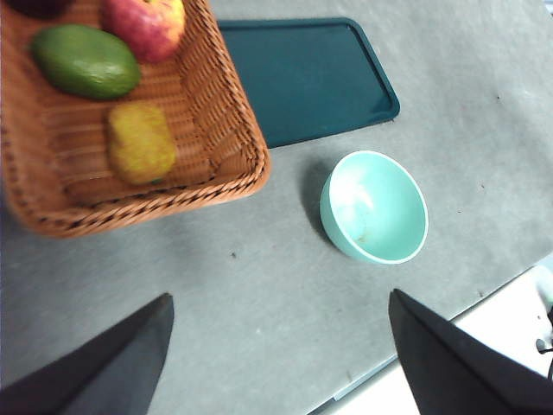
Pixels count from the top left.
### tcp to the red-yellow apple along the approach axis, how far
Tell me briefly.
Around 262mm forward.

### Is the red-yellow apple positioned to the left or right of the gripper in this frame? Tell me briefly.
Left, I think.

### Are my fingertips within 500mm of the green fruit?
Yes

### how far ahead of the gripper tips is the yellow-brown fruit along its axis
Tell me briefly.
Still 203mm.

### How far is the brown wicker basket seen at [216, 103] from my fingertips? Answer in a sentence.
The brown wicker basket is 285mm away.

### What planar move lines the claw up with the yellow-brown fruit, no forward motion? Answer in a sentence.
Move 113mm to the left and 10mm up.

### vertical offset, wrist-cam image, gripper line to the red-yellow apple
Tell me briefly.
101mm up.

